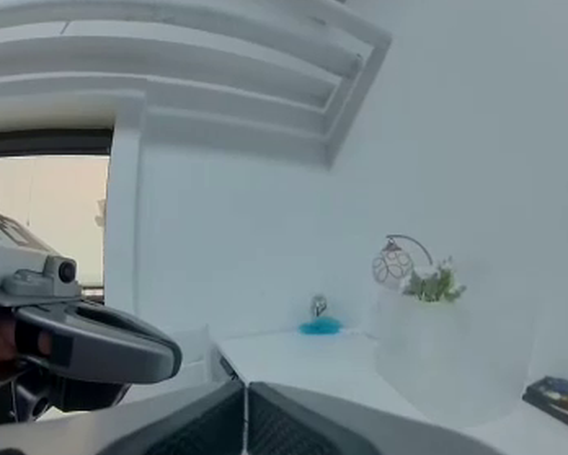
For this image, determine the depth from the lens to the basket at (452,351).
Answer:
About 57.4 cm from the camera.
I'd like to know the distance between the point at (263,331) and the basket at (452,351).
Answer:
About 72.9 cm apart.
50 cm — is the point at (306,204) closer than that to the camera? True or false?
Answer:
false
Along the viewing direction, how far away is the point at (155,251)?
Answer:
Maybe 86.0 cm.
